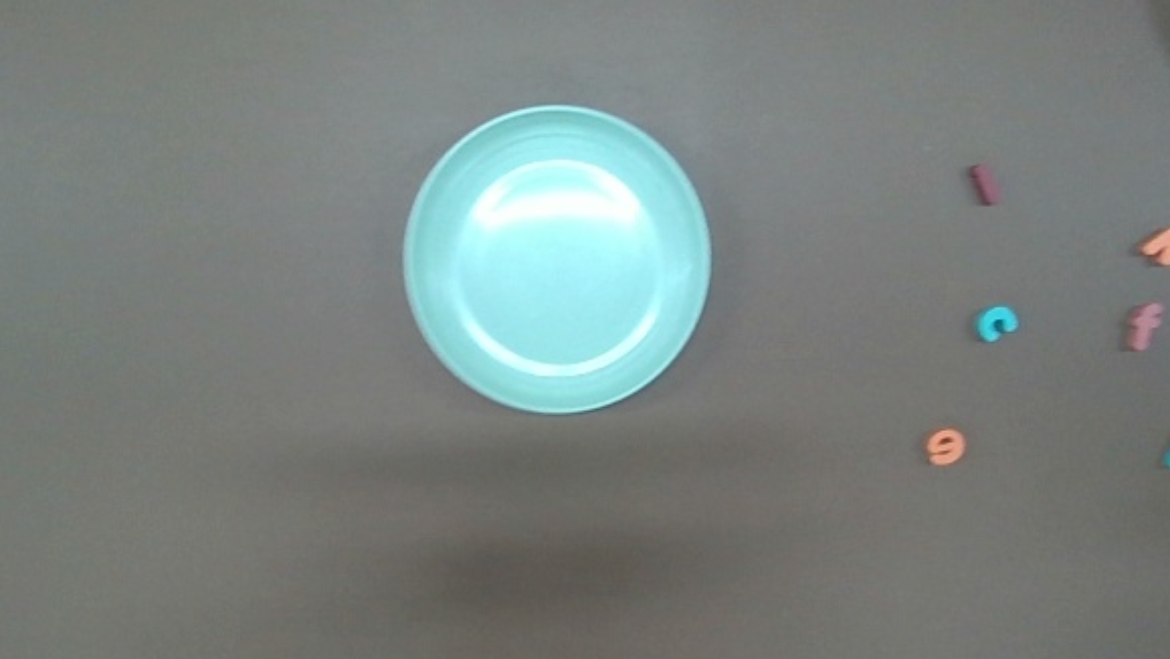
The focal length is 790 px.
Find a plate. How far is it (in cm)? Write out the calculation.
Location: (558, 235)
Endpoints: (557, 106), (557, 413)
Apparent span = 413 - 106 = 307 px
Physical span ≈ 19.7 cm
Distance = focal length · physical span / apparent span = 790 · 19.7 / 307 = 50.7 cm
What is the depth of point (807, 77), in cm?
51.5
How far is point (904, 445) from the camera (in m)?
0.561
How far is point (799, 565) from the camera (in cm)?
57.3
